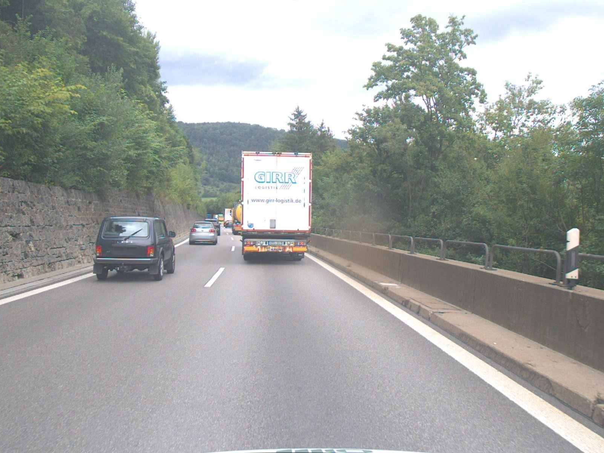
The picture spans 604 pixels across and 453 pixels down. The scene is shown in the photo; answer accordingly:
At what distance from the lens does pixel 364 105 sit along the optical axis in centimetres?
4143

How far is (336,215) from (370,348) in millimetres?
49784

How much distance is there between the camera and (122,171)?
91.1 feet

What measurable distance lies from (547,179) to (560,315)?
45.5 feet

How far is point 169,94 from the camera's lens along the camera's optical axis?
7530 cm

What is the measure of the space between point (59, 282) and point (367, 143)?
93.1ft

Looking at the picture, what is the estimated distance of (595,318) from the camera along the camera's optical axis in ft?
21.1

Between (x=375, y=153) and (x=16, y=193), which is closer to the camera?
(x=16, y=193)

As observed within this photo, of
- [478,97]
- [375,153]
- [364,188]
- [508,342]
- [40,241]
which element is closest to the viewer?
[508,342]

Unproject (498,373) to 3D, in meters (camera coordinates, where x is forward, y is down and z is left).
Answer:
(6.46, 1.47, -2.07)

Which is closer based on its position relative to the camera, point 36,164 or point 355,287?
point 355,287

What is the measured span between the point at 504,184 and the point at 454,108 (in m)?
5.70

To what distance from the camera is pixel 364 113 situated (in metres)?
41.2

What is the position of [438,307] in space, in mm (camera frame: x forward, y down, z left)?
(10503, 1323, -2340)

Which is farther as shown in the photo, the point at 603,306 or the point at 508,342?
the point at 508,342

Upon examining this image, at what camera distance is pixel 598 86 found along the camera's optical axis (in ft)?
53.3

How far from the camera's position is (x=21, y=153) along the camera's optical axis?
16368 millimetres

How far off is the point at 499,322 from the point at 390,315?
80.6 inches

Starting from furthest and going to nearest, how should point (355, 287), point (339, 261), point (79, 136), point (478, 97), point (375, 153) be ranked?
1. point (375, 153)
2. point (478, 97)
3. point (339, 261)
4. point (79, 136)
5. point (355, 287)

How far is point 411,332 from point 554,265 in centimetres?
1418

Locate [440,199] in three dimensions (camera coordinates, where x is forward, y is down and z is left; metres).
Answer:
(30.33, -1.30, -6.88)

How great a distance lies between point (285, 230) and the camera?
21447 mm

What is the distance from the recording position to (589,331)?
6502mm
